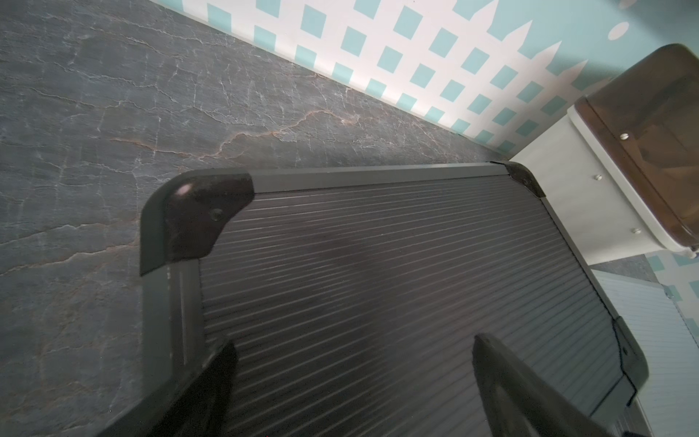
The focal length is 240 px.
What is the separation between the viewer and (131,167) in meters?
0.20

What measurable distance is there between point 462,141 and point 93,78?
1.510 feet

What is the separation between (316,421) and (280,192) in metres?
0.10

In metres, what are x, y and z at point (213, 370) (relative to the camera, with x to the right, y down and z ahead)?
(-0.047, 0.051, 0.083)

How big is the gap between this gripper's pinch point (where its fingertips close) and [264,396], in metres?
0.04

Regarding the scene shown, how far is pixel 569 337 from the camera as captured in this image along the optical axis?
0.18 m

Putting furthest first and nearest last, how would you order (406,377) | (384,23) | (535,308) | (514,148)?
(514,148) > (384,23) > (535,308) > (406,377)

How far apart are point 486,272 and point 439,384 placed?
0.08 metres

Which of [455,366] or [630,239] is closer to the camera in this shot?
[455,366]

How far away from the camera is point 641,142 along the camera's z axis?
258mm

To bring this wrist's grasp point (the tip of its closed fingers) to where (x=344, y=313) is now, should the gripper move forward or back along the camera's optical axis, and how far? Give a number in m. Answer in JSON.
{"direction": "forward", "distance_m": 0.026}

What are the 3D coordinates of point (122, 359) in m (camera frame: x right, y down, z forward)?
(-0.146, 0.087, 0.154)

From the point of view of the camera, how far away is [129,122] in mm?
218

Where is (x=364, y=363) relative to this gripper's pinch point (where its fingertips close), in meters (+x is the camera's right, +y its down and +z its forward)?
(0.006, 0.016, 0.018)

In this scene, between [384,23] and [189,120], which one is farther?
[384,23]

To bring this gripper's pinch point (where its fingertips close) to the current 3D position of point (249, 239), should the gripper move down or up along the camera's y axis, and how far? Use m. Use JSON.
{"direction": "up", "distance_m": 0.038}

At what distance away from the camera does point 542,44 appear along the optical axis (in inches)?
13.95

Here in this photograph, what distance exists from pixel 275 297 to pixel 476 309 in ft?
0.41

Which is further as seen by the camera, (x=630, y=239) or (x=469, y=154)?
(x=469, y=154)

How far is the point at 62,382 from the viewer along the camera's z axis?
142mm

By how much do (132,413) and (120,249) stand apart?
0.16 m

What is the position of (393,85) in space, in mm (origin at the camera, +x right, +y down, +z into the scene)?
(68, -197, 407)

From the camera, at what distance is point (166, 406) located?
6.4 centimetres

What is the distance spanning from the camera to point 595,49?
0.36 m

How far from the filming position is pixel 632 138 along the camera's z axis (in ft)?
0.86

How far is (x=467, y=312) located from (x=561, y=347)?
0.09 metres

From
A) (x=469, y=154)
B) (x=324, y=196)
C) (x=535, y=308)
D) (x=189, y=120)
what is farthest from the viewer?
(x=469, y=154)
